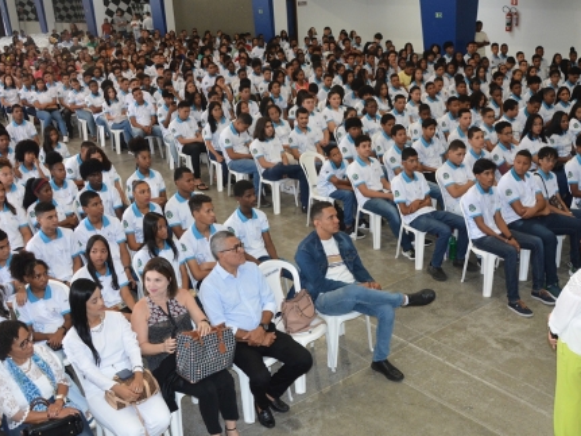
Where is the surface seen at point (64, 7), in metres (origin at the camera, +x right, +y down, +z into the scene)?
(-7.83, -7.30, 23.89)

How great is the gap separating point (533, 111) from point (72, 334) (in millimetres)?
5950

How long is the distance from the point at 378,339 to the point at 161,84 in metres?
7.37

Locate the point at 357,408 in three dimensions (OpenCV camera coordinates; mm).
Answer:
(376, 1059, 3725)

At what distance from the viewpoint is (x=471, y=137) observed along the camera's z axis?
605cm

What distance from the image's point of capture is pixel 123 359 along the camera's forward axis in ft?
11.1

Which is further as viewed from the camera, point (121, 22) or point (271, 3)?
point (121, 22)

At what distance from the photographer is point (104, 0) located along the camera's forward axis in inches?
841

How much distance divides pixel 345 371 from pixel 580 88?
5.61 m

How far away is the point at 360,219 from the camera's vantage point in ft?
21.8

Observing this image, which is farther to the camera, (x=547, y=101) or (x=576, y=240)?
(x=547, y=101)

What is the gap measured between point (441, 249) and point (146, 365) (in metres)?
2.48

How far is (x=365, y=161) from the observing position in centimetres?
591

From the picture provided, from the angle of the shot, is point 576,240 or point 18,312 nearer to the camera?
point 18,312

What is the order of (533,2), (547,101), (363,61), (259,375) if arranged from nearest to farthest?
(259,375)
(547,101)
(363,61)
(533,2)

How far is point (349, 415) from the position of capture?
3.67m

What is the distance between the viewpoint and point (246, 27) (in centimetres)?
1951

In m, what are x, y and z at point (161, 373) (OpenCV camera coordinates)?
(-0.65, 0.79, 3.46)

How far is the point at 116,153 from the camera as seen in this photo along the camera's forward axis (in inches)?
382

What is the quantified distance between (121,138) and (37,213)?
19.6 feet

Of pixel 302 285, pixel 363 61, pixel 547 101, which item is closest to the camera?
pixel 302 285

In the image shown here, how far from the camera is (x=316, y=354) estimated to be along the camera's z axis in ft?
14.2

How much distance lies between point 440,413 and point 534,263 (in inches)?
68.4
